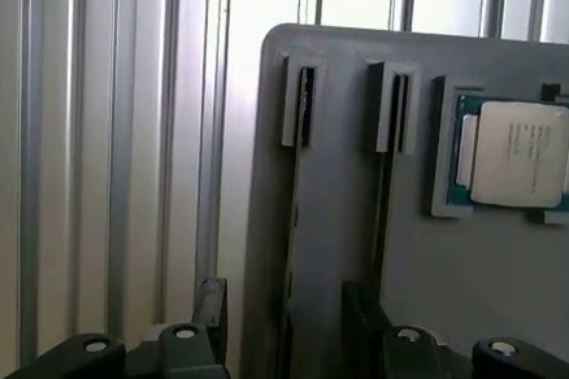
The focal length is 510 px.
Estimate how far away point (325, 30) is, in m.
0.216
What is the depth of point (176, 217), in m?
0.225
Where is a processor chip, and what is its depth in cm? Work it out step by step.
Position in the image: (522, 140)
Endpoints: (516, 207), (526, 103)
Apparent size = √((526 − 516)² + (207 − 103)²) = 104 px
Real size ≈ 4.2 cm
Distance = focal length × real size ÷ apparent size = 510 × 4.2 ÷ 104 = 20.6 cm
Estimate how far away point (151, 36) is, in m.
0.220
